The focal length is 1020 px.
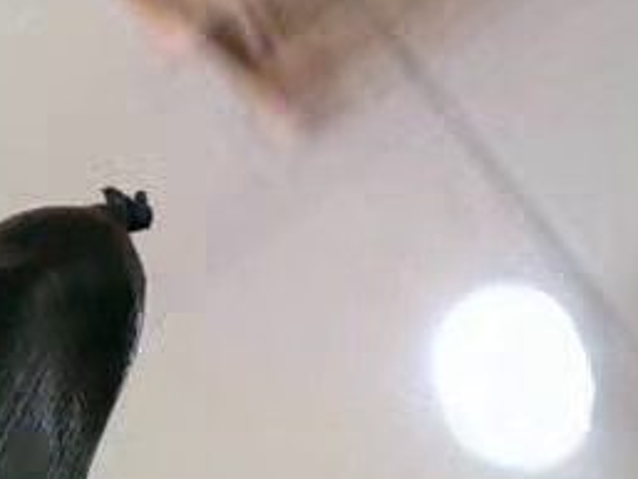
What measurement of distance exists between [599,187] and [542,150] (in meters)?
0.050

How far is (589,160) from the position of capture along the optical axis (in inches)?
28.71

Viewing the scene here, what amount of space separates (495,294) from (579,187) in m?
0.099

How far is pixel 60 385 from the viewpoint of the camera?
82mm

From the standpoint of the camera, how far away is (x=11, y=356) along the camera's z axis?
73 millimetres

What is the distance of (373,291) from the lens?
76.0 centimetres

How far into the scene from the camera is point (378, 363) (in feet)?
2.473

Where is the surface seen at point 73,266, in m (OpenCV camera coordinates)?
(-0.020, 0.002, 0.085)

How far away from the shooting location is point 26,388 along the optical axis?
0.248 ft

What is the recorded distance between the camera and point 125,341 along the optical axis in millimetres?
98

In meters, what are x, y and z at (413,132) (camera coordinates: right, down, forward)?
(0.071, -0.082, 0.765)

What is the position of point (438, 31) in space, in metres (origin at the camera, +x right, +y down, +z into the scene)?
(0.092, -0.162, 0.773)

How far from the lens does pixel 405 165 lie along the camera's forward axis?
0.763 metres

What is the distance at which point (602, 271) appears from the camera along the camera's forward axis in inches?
28.15
